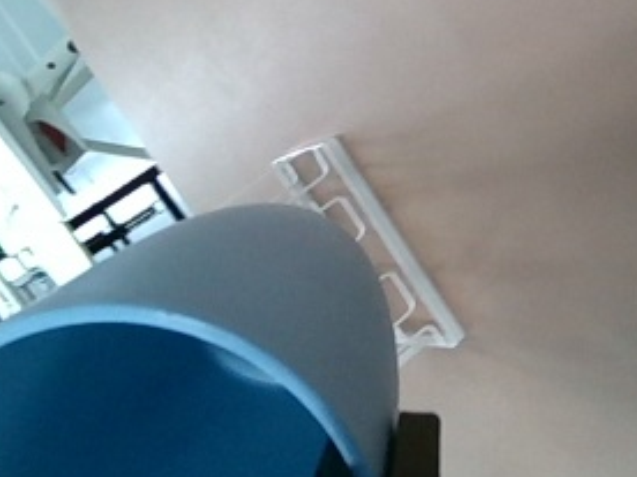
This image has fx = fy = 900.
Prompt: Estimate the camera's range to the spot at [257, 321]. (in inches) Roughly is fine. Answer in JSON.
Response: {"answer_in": 5}

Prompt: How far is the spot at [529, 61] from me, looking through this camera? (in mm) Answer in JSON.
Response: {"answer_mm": 525}

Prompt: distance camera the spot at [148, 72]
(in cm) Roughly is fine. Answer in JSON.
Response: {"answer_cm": 110}

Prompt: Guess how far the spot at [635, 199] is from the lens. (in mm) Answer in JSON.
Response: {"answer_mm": 529}

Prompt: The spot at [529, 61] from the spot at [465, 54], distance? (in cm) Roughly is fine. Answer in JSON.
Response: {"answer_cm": 6}

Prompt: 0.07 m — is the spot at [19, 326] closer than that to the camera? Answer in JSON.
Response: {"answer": false}

